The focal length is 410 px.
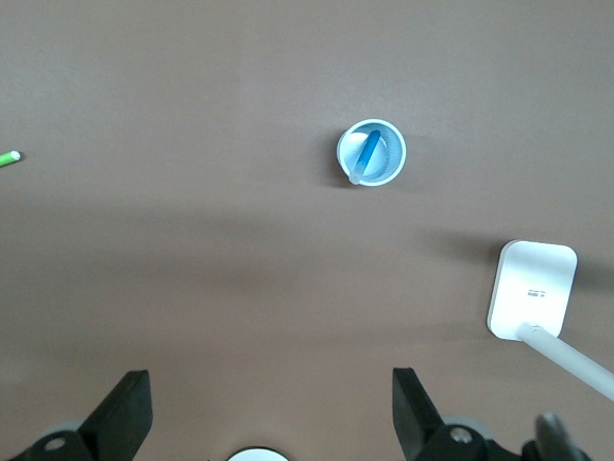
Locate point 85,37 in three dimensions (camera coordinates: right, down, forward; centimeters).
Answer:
(-34.1, -29.7, 61.8)

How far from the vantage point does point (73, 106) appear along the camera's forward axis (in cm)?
63.5

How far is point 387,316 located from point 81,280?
0.522m

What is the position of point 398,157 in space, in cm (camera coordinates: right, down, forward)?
(12.8, -10.1, 57.3)

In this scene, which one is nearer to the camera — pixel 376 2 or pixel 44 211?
pixel 376 2

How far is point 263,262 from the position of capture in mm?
682

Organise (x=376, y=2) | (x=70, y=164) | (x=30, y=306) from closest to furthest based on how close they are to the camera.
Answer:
(x=376, y=2)
(x=70, y=164)
(x=30, y=306)

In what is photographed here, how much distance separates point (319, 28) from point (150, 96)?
0.281 m

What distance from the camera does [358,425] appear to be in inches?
28.99

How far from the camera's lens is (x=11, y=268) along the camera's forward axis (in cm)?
68.2

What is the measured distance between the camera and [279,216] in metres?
0.668

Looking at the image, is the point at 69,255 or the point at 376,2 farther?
the point at 69,255

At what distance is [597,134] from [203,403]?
2.598 feet

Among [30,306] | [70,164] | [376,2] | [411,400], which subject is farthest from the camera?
[30,306]

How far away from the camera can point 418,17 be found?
0.615 m

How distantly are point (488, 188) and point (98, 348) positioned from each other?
0.712 m

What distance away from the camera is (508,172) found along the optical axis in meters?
0.657

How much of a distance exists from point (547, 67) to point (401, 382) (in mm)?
667

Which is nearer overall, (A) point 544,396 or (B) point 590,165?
(B) point 590,165

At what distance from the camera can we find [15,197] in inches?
25.99

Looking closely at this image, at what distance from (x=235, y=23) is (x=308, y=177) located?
0.849 feet

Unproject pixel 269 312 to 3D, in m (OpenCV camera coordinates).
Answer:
(-0.064, 0.139, 0.698)

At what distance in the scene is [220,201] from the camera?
66.4cm
